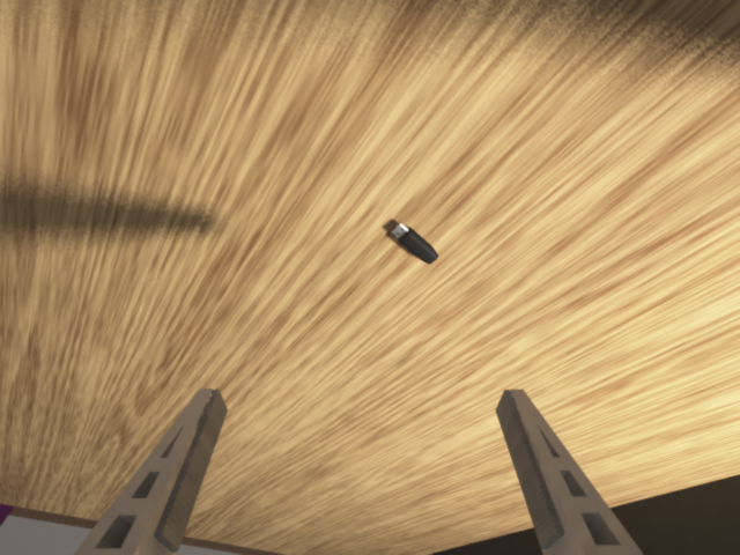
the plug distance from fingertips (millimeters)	107
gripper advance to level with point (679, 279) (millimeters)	108
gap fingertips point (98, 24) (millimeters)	184
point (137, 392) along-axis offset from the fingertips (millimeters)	125
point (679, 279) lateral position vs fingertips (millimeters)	right: 207
